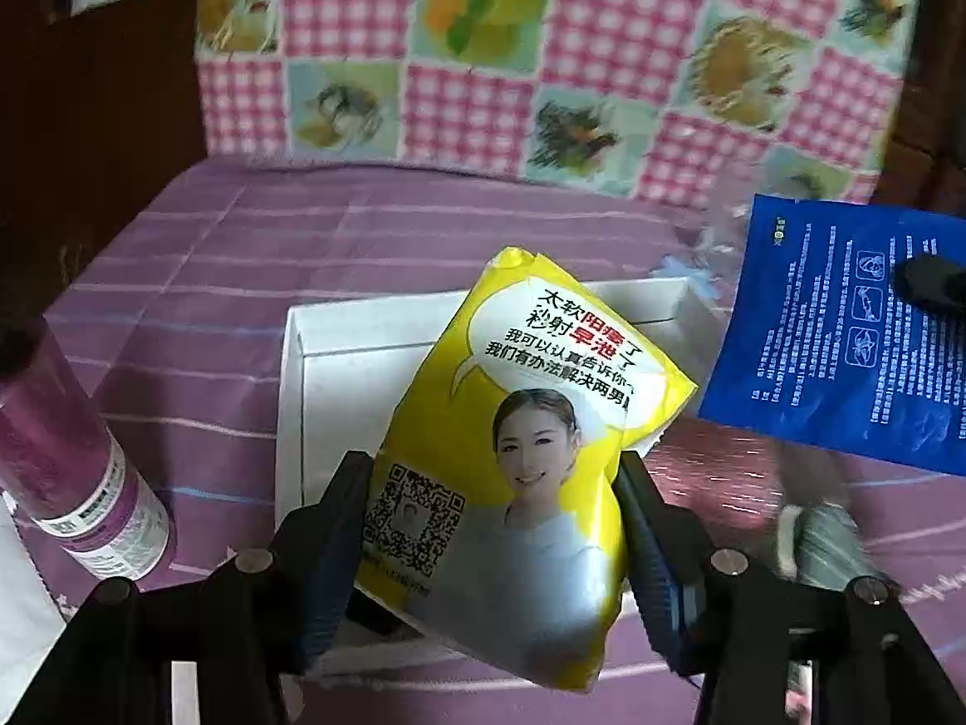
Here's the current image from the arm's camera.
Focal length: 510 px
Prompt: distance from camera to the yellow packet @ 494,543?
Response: 9.9 centimetres

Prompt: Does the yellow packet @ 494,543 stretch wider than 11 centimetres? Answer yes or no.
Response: no

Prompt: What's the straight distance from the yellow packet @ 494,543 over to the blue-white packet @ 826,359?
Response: 12.0 centimetres

